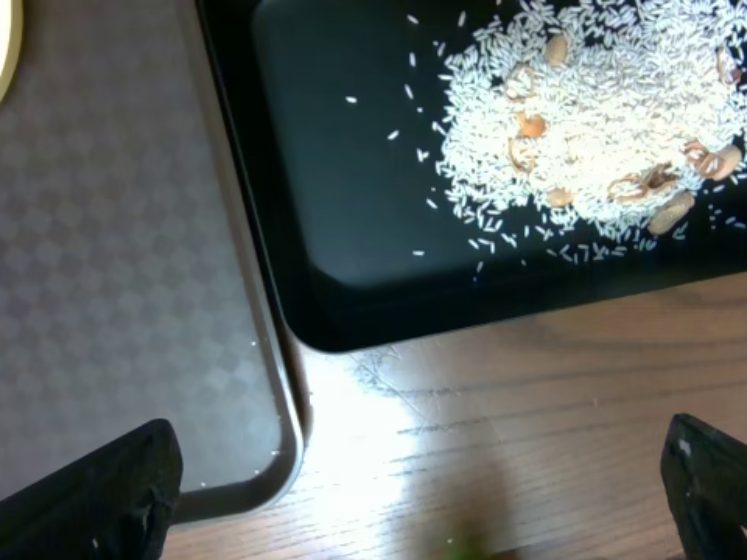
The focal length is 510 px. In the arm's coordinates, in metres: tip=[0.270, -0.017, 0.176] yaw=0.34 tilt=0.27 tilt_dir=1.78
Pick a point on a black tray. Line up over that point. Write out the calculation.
Black tray: at (338, 184)
Where the gripper would land: (400, 284)
Gap right in the picture ≈ -0.033 m
Gap up in the picture ≈ 0.055 m
Picture right, in the arm's axes = (cos(yaw), sin(yaw)) = (cos(0.34), sin(0.34)) = (0.943, 0.333)
Picture up, in the arm's axes = (-sin(yaw), cos(yaw)) = (-0.333, 0.943)
Move = gap right × picture right + gap up × picture up = -0.033 × (0.943, 0.333) + 0.055 × (-0.333, 0.943) = (-0.049, 0.041) m
New position = tip + move = (0.270, -0.017) + (-0.049, 0.041) = (0.221, 0.024) m
Length of the move = √((-0.049)² + 0.041²) = 0.064 m
Lined up before moving (within 0.02 m)? 0.064 ≥ 0.02, so no
